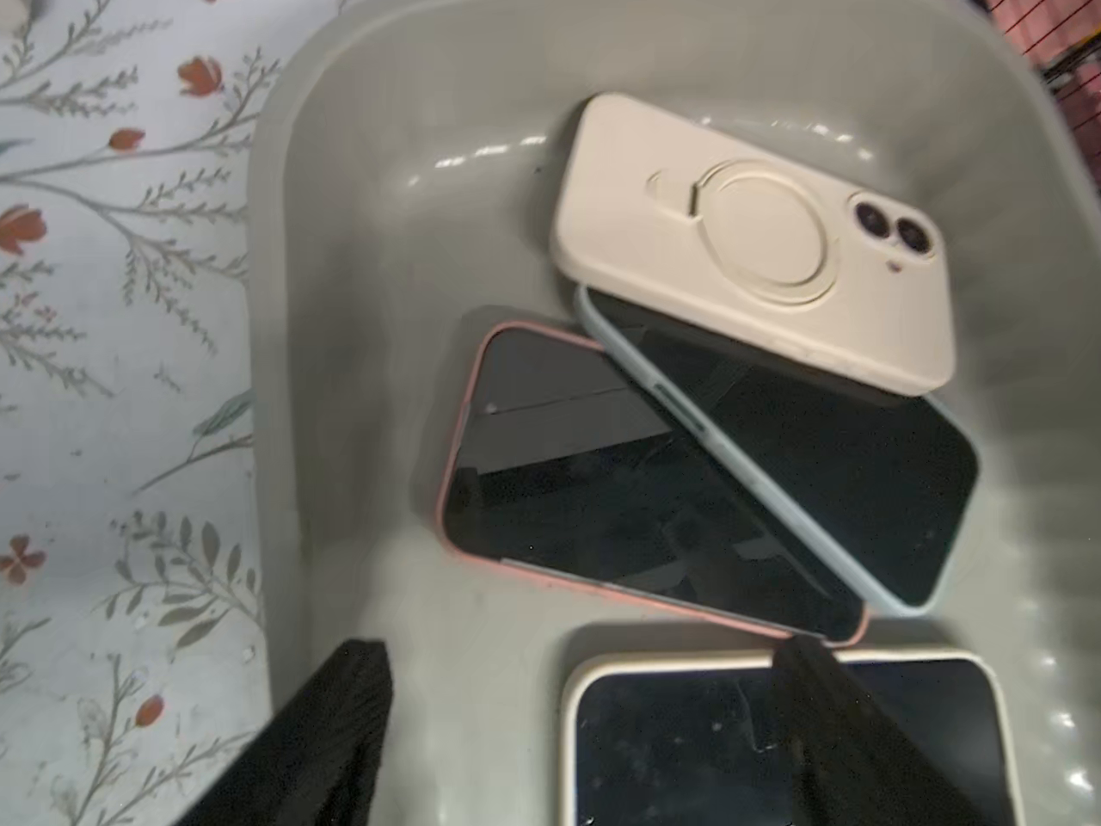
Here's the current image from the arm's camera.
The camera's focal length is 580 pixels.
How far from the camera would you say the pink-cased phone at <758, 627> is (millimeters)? Approx. 187 mm
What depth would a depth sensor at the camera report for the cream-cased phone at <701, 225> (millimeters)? Approx. 198 mm
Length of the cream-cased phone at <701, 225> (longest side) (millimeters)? Approx. 149 mm
